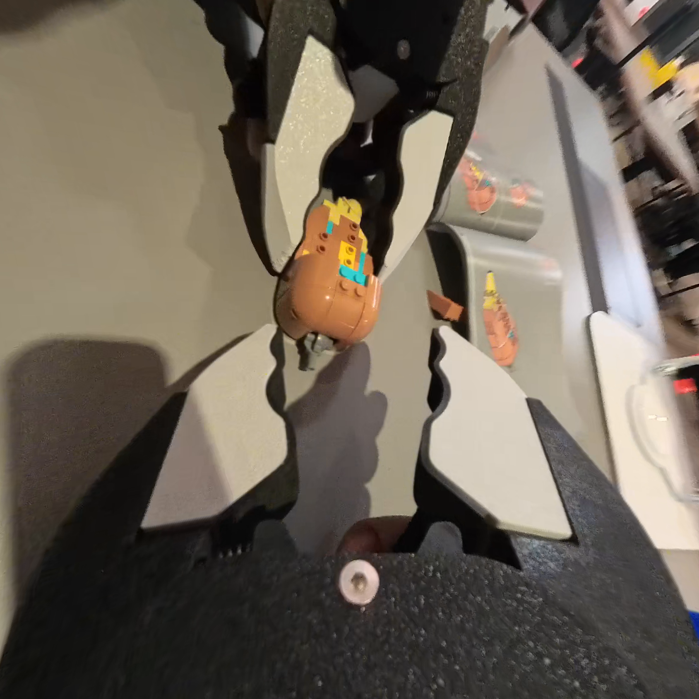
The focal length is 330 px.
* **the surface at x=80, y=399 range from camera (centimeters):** 12.3
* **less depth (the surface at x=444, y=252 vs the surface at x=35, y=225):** surface at x=35, y=225
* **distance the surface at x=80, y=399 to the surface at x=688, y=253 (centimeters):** 447.7
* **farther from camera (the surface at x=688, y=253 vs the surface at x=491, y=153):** surface at x=688, y=253
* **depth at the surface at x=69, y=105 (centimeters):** 15.1
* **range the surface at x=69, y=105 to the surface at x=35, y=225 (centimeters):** 6.3
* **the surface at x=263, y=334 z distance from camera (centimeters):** 11.8
